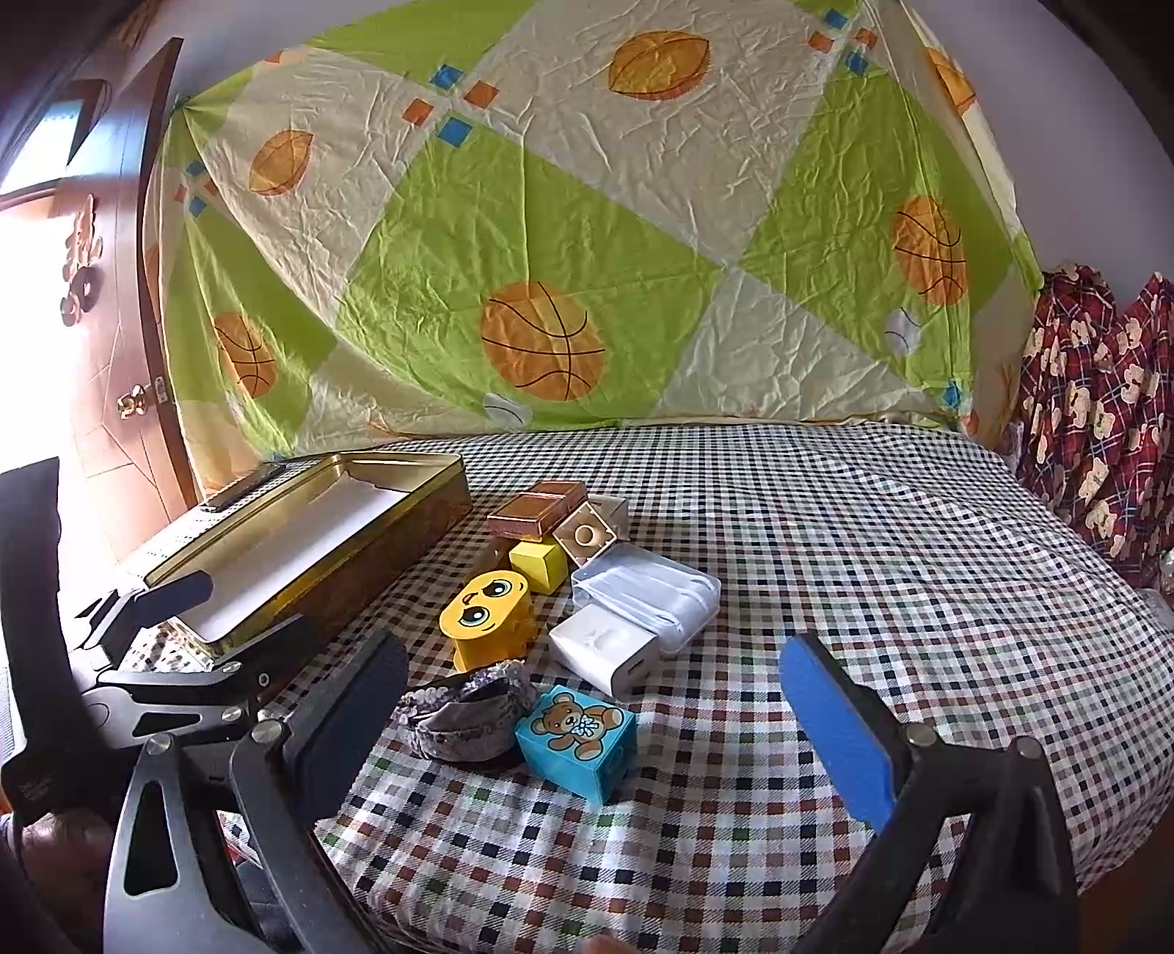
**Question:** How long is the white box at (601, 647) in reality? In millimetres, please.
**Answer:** 53 mm.

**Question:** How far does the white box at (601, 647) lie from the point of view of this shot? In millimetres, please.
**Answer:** 214 mm.

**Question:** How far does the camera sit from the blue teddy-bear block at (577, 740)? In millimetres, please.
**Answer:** 154 mm.

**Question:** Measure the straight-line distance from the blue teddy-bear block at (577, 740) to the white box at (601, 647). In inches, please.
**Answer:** 2.5 in.

